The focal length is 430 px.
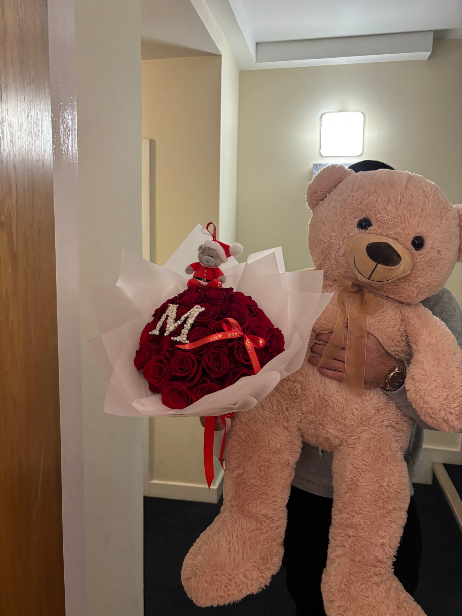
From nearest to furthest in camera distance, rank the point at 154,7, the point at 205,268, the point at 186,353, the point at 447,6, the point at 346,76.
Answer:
the point at 186,353
the point at 205,268
the point at 154,7
the point at 447,6
the point at 346,76

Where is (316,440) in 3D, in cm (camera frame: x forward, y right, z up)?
(88, 17, -27)

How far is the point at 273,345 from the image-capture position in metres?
0.72

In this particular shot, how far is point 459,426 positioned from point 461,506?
1.95 m

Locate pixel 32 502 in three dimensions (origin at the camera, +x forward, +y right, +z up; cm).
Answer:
(78, -36, -35)

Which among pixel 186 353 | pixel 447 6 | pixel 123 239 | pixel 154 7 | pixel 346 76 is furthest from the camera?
pixel 346 76

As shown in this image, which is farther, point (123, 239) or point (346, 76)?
point (346, 76)

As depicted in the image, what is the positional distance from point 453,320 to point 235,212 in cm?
207

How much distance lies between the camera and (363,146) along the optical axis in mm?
2643

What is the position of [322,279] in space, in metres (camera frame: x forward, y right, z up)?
(0.78, 0.16, 0.05)

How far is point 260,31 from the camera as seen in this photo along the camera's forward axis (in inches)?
95.0

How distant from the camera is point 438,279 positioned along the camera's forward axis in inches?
33.9

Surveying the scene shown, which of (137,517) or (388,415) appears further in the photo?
(137,517)

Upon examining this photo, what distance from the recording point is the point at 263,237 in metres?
2.84

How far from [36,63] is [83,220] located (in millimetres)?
344

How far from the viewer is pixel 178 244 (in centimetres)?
242

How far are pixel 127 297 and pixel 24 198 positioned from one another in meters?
0.23

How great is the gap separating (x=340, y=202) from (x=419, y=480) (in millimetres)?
2502

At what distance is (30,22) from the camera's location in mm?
721

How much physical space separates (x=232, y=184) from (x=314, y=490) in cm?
205

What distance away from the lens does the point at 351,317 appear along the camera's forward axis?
2.89ft

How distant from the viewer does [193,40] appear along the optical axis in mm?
2068

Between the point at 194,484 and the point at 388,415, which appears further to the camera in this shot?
the point at 194,484
